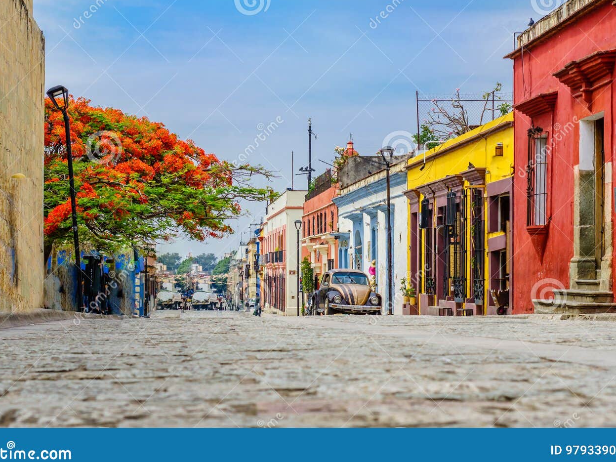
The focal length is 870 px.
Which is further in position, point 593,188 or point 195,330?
point 593,188

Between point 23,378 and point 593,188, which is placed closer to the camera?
point 23,378

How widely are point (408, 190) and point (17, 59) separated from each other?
15779mm

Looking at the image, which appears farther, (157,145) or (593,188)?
(157,145)

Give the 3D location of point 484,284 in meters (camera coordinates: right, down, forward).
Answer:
(4.19, 1.28, 20.60)

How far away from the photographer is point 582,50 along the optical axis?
47.4ft

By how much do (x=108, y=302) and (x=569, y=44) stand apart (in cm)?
1620

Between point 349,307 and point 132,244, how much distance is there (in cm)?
565

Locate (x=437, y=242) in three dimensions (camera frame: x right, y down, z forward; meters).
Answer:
(3.61, 0.32, 24.15)

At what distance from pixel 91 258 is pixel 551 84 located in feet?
40.1

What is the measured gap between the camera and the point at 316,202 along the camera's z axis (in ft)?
145

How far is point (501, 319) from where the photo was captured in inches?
521

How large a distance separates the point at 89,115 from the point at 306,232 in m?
25.9

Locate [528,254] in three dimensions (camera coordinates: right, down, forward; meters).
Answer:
(4.30, 0.45, 16.90)

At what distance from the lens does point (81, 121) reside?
22573 mm

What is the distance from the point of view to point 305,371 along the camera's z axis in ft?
11.0

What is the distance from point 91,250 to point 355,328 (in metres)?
20.2

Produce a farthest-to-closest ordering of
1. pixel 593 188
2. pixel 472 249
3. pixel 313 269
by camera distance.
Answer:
1. pixel 313 269
2. pixel 472 249
3. pixel 593 188

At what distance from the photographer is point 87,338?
631 centimetres

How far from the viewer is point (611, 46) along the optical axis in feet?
43.3

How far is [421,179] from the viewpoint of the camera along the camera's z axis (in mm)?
26046

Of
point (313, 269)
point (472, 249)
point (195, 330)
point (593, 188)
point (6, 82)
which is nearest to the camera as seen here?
point (195, 330)

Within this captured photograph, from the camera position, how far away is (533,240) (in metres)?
16.3
